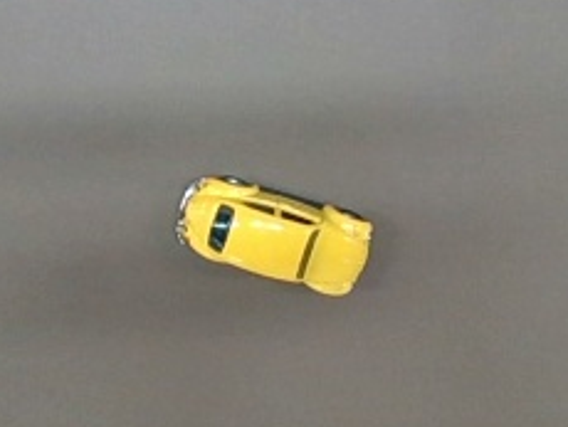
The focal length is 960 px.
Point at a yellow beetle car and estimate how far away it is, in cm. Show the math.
Position in the image: (260, 230)
Edges: (181, 206), (366, 260)
Apparent size = √((366 - 181)² + (260 - 206)²) = 193 px
Real size ≈ 10.7 cm
Depth = focal length × real size / apparent size = 960 × 10.7 / 193 = 53.2 cm
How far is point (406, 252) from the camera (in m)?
0.561
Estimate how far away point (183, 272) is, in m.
0.559
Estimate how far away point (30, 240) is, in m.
0.552
